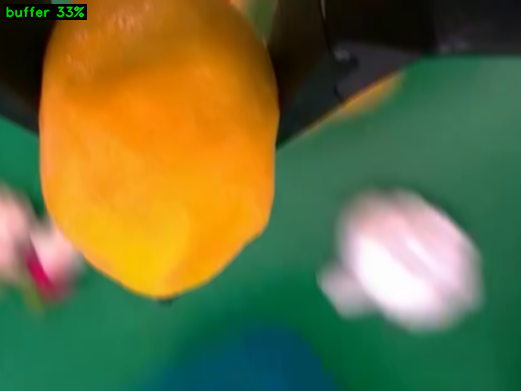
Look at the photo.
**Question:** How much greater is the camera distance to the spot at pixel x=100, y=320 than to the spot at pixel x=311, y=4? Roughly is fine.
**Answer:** The camera's distance to the spot at pixel x=100, y=320 is greater than its distance to the spot at pixel x=311, y=4 by 24 cm.

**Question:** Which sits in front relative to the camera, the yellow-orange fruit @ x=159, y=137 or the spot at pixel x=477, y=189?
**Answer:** Out of the yellow-orange fruit @ x=159, y=137 and the spot at pixel x=477, y=189, closest to the camera is the yellow-orange fruit @ x=159, y=137.

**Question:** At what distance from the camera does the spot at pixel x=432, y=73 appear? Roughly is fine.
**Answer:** The range from the camera to the spot at pixel x=432, y=73 is 20 cm.

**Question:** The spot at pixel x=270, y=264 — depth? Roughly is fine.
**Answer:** The depth of the spot at pixel x=270, y=264 is 25 cm.

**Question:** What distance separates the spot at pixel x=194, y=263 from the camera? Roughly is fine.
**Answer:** The distance from the camera to the spot at pixel x=194, y=263 is 8 cm.

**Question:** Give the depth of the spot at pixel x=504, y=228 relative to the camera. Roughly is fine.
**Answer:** Measured from the camera, the spot at pixel x=504, y=228 is 21 cm away.

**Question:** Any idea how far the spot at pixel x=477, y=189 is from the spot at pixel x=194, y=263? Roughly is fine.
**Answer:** Measured point to point, the spot at pixel x=477, y=189 and the spot at pixel x=194, y=263 are 18 cm apart.

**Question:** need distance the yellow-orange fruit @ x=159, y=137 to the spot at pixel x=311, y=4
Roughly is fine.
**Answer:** The yellow-orange fruit @ x=159, y=137 and the spot at pixel x=311, y=4 sit about 3 cm from each other.

